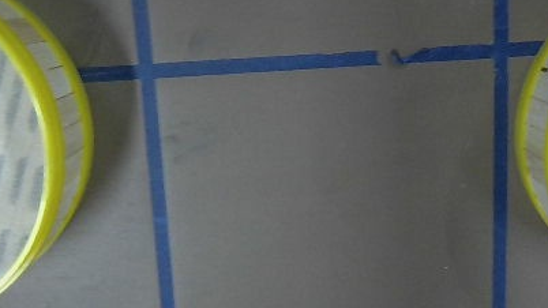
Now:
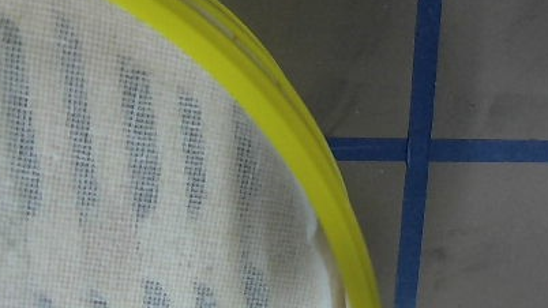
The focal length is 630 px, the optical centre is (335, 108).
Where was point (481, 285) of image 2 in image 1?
[208, 159]
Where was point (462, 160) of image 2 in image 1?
[178, 75]
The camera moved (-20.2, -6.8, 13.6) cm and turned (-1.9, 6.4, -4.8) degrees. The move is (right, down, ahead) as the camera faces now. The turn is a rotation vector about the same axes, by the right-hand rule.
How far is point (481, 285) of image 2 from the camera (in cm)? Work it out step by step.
In image 1: (208, 159)
Lens distortion: small
Corrected for the turn = (208, 159) rotated by (1.9, -6.4, 4.8) degrees = (130, 125)
Shift in x = 130 - 481 = -351 px
Pixels from centre = 130 - 335 = -205 px
Depth = (focal length * move right - pixels from centre * move ahead) / shift = (630 * (-20.2) - (-205) * 13.6) / (-351) = (-12726 - (-2788)) / (-351) = -9938 / (-351) = 28.3 cm
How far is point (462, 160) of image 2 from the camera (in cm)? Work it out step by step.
In image 1: (178, 75)
Lens distortion: small
Corrected for the turn = (178, 75) rotated by (1.9, -6.4, 4.8) degrees = (105, 36)
Shift in x = 105 - 462 = -357 px
Pixels from centre = 105 - 335 = -230 px
Depth = (focal length * move right - pixels from centre * move ahead) / shift = (630 * (-20.2) - (-230) * 13.6) / (-357) = (-12726 - (-3128)) / (-357) = -9598 / (-357) = 26.9 cm
